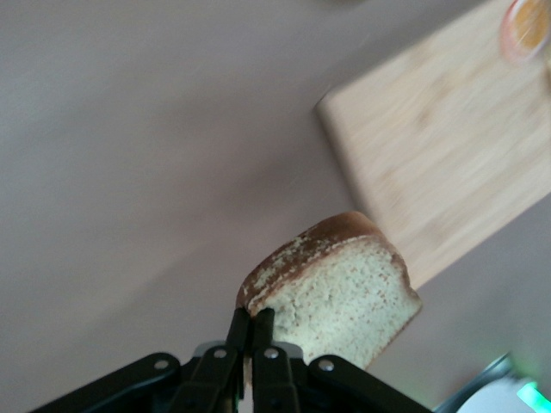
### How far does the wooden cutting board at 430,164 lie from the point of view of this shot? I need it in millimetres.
It's about 327 mm away.

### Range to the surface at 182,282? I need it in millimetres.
Looks like 293 mm.

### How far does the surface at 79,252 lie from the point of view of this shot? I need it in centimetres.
About 26.0 cm.

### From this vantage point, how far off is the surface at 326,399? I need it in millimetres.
About 105 mm from the camera.

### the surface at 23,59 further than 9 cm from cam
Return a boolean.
True

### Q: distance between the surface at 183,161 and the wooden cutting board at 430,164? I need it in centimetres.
About 23.4 cm, straight-line.

